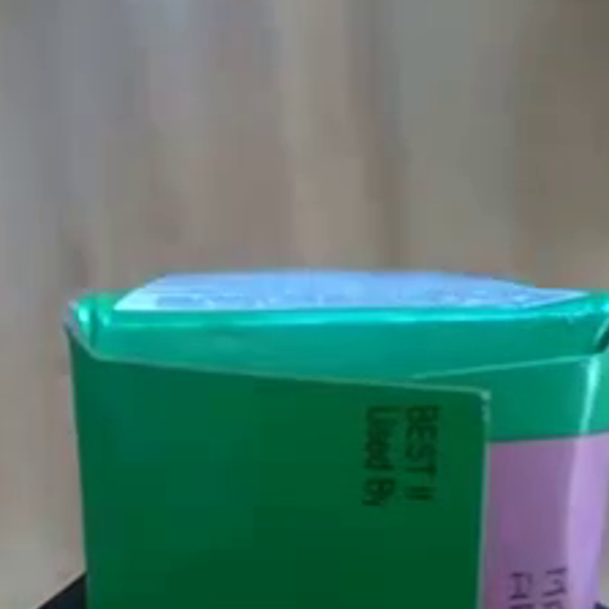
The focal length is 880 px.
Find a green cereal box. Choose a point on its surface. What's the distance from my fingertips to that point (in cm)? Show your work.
Where the fingertips would meet: at (310, 581), depth ~ 10.9 cm
Green cereal box: at (333, 594), depth ~ 6.4 cm
Ahead = object depth - fingertip depth = 6.4 - 10.9 = -4.5 cm
Right of the fingertips ~ -0.3 cm
Down from the fingertips ~ -0.7 cm
Straight-line distance = sqrt(ahead**2 + right**2 + down**2) = sqrt((-4.5)**2 + (-0.3)**2 + (-0.7)**2) = 4.6 cm
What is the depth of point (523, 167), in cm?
24.4
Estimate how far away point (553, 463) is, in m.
0.062
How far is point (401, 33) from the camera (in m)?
0.235
